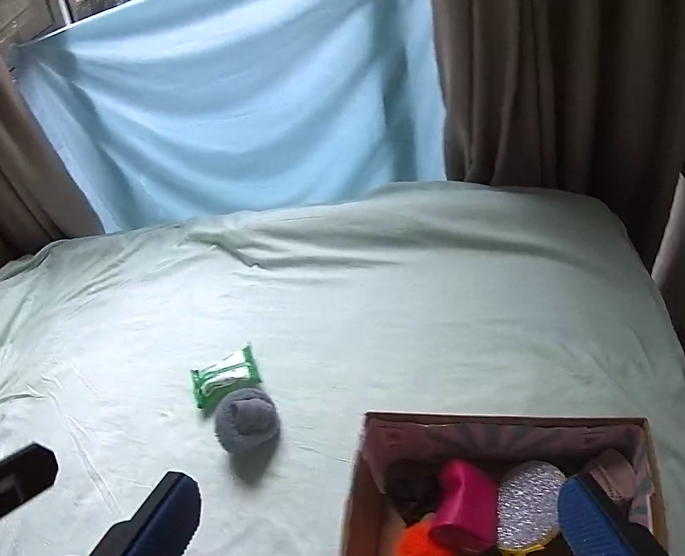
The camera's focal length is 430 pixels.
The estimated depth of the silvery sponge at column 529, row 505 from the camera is 35 cm.
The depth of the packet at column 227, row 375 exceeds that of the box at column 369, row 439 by 18 cm.
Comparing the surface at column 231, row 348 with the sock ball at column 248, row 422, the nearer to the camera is the sock ball at column 248, row 422.
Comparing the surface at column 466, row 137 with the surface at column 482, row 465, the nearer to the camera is the surface at column 482, row 465.
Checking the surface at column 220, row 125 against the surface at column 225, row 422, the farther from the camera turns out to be the surface at column 220, row 125.
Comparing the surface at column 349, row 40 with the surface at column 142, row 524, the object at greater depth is the surface at column 349, row 40.
